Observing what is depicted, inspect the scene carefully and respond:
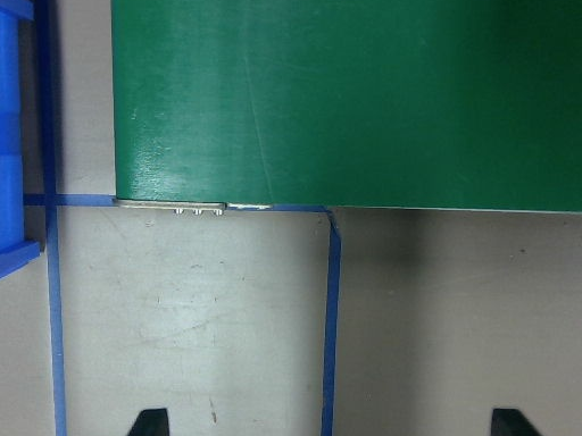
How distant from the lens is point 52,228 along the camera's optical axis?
447 mm

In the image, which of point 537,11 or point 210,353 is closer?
point 537,11

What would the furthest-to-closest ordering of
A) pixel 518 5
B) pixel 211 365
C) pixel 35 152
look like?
pixel 211 365, pixel 35 152, pixel 518 5

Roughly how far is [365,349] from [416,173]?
17.6cm

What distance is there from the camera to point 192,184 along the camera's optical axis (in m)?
0.371

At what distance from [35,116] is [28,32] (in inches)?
2.58

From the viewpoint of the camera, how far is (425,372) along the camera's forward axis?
1.532 feet

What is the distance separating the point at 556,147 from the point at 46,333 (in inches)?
17.24

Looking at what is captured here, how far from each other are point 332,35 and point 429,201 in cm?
13.2

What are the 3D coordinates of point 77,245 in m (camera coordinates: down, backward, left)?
(0.024, -0.449, 0.181)

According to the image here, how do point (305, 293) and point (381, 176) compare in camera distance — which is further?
point (305, 293)

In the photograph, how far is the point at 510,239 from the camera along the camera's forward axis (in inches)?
17.69

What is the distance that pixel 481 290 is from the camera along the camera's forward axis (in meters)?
0.456

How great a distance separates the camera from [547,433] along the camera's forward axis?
0.476 meters

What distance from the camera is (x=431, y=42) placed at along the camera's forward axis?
360mm

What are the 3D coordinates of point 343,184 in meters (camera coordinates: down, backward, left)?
(-0.024, -0.372, -0.037)

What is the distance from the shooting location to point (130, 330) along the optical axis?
461 millimetres

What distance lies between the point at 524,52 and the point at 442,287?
0.199 m

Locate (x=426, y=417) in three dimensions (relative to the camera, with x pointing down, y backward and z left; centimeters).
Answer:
(18.1, -47.3, -12.3)

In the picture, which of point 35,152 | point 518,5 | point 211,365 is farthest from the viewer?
point 211,365

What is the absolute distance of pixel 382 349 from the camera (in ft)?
1.521

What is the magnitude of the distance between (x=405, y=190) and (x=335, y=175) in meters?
0.050
